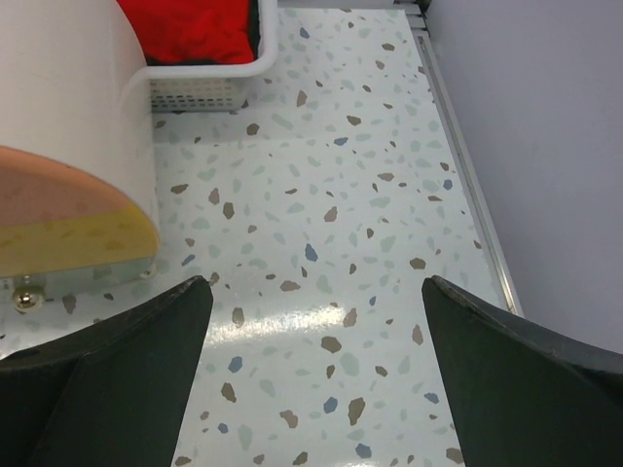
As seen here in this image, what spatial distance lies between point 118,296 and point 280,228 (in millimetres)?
178

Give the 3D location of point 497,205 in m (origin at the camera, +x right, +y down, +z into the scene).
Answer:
(0.235, -0.044, 0.500)

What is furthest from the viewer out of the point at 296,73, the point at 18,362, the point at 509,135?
the point at 296,73

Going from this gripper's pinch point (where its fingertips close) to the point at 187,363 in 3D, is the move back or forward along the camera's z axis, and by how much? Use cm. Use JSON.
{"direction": "back", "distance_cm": 2.5}

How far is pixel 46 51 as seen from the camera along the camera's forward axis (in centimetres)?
20.6

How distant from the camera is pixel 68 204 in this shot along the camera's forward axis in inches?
8.36

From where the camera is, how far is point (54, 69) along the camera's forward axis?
205 millimetres

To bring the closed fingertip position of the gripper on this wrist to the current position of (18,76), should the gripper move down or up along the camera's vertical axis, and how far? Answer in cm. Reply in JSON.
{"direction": "up", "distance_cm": 9.9}

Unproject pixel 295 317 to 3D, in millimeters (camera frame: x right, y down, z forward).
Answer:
(-25, 81, 396)

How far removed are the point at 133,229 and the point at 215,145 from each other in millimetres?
223

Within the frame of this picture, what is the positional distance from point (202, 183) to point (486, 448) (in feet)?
1.303

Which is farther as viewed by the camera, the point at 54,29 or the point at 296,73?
the point at 296,73

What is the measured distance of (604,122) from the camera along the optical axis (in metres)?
0.356

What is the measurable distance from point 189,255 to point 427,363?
0.274m

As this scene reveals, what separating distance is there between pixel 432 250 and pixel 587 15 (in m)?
0.273

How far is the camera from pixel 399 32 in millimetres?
567

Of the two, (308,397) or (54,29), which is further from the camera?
(308,397)

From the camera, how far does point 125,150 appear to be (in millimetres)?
240

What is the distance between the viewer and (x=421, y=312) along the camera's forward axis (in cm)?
41.8

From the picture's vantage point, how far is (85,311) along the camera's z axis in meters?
0.367

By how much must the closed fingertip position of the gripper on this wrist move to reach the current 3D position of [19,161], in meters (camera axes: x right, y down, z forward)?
(-0.138, -0.054, 0.027)

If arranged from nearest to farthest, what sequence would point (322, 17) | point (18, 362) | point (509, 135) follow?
point (18, 362) → point (509, 135) → point (322, 17)

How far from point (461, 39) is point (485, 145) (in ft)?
0.549

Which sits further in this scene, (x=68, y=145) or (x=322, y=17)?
(x=322, y=17)

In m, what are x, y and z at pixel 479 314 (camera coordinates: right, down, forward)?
(0.044, 0.021, 0.104)

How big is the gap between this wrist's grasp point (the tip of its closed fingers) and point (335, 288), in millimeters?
267

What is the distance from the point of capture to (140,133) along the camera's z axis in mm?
279
